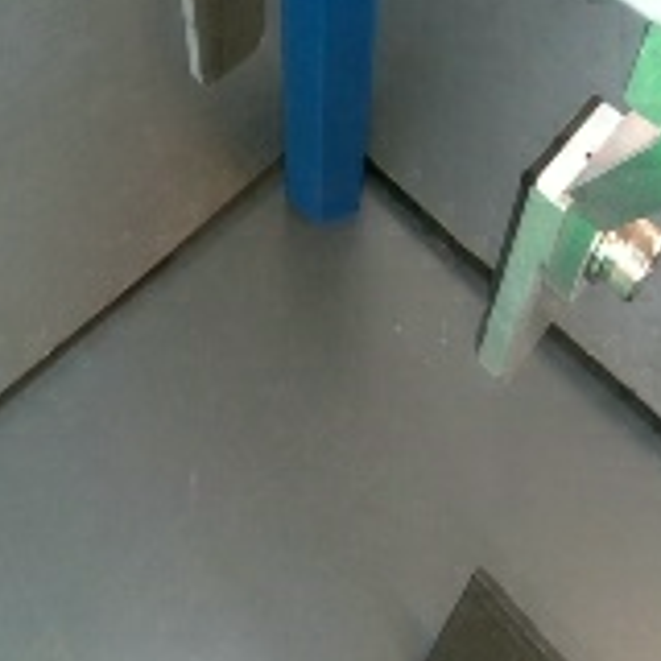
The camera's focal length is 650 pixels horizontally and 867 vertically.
I'm trying to figure out if the spot at (307,307) or the spot at (650,580) is closer to the camera. Which? Return JSON. -> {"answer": "spot at (650,580)"}
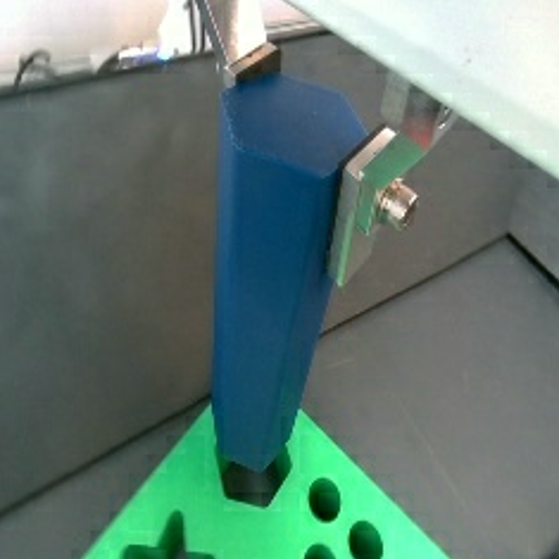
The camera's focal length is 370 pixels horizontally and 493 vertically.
I'm trying to figure out if the spot at (514,460) or the spot at (377,529) is closer to the camera. Which? Return JSON. -> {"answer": "spot at (377,529)"}
